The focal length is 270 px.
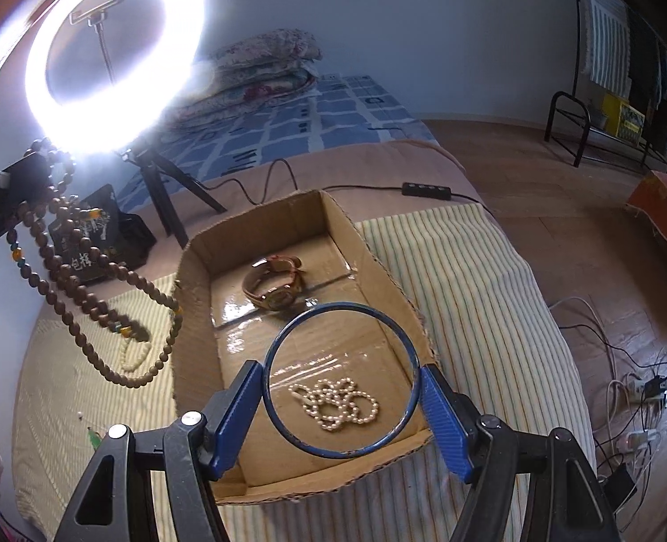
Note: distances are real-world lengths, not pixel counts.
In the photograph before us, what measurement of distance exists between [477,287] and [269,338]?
0.686ft

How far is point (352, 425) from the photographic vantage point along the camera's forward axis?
18.1 centimetres

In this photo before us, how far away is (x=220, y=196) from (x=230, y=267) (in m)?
0.216

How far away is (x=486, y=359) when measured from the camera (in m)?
0.201

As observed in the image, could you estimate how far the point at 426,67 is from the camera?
115.6 centimetres

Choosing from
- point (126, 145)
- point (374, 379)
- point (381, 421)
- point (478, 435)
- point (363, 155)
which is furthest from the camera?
point (363, 155)

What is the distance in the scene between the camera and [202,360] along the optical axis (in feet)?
0.702

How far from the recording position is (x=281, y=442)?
180mm

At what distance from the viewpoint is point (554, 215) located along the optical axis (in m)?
0.757

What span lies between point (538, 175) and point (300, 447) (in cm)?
135.8

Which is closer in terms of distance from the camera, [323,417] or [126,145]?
[323,417]

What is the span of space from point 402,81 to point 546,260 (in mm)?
1222

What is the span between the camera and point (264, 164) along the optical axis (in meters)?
0.523

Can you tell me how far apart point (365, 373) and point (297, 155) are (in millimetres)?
438

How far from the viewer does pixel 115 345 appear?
10.81 inches

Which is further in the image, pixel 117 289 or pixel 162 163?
pixel 117 289

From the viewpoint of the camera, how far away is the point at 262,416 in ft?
0.642

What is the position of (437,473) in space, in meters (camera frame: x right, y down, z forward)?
(0.078, 0.149, 0.151)

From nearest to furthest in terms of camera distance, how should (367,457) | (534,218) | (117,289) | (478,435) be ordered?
(478,435)
(367,457)
(117,289)
(534,218)

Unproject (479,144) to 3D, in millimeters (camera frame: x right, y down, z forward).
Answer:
(733, -655, 1139)

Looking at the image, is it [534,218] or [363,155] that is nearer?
[363,155]

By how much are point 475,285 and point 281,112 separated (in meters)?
0.873

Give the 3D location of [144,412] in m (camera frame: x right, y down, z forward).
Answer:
(-0.204, 0.145, 0.210)
